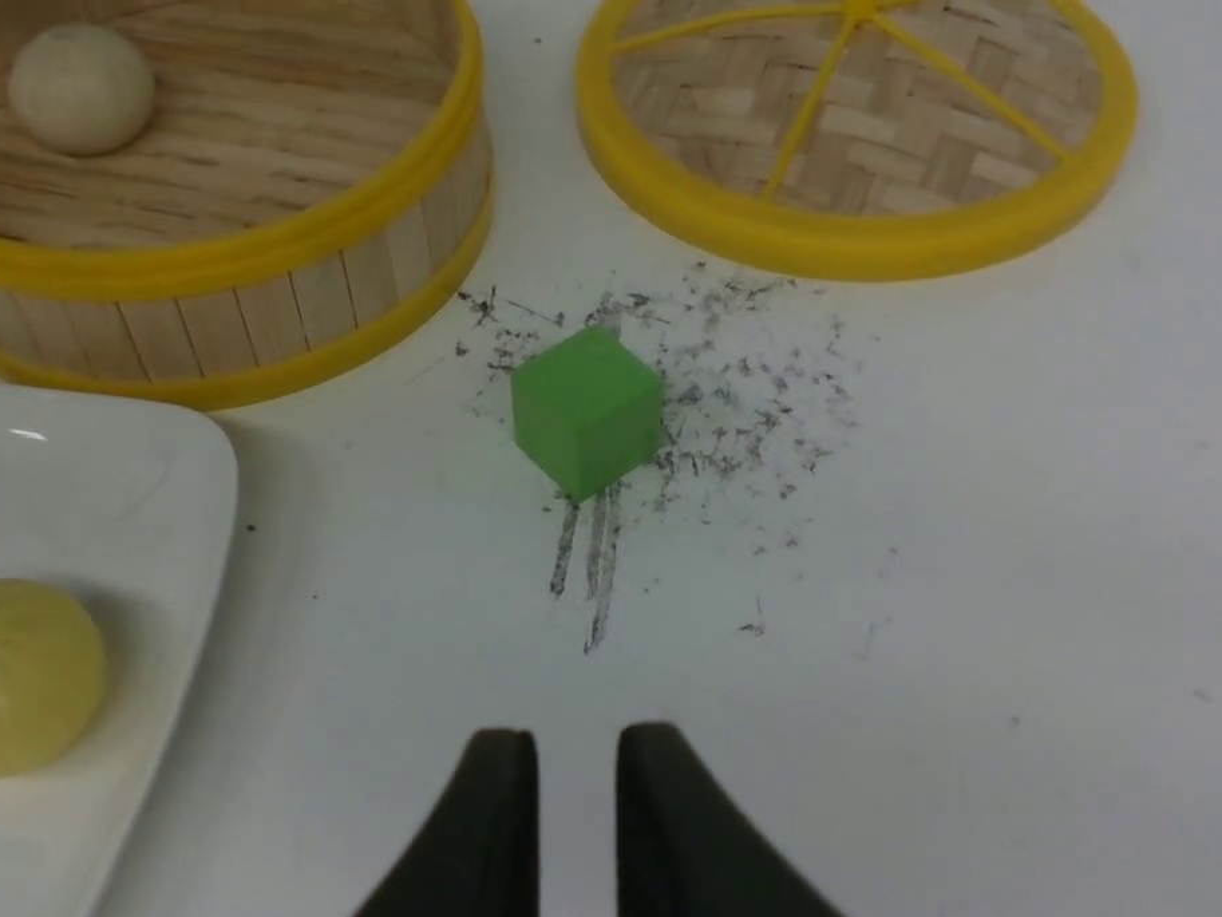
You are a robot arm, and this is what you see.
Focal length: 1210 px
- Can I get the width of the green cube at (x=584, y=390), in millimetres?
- Approx. 50 millimeters.
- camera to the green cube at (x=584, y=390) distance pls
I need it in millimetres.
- Approx. 366 millimeters.
